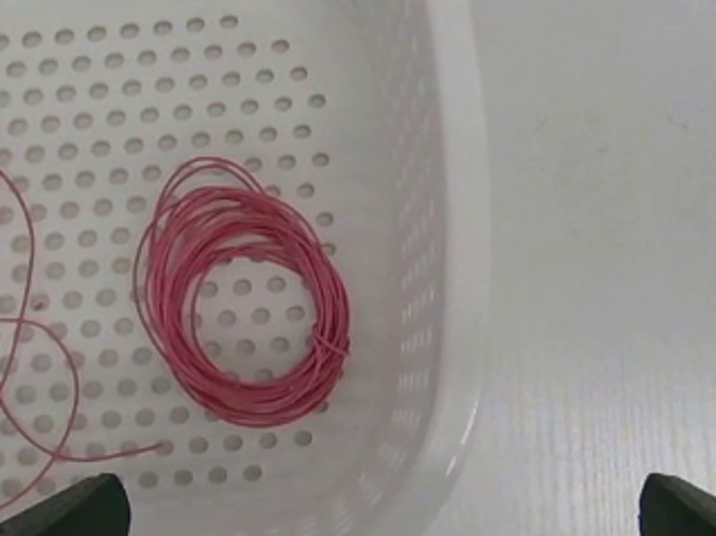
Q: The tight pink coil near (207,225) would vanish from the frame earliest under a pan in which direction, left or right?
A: right
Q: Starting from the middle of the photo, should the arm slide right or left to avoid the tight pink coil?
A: right
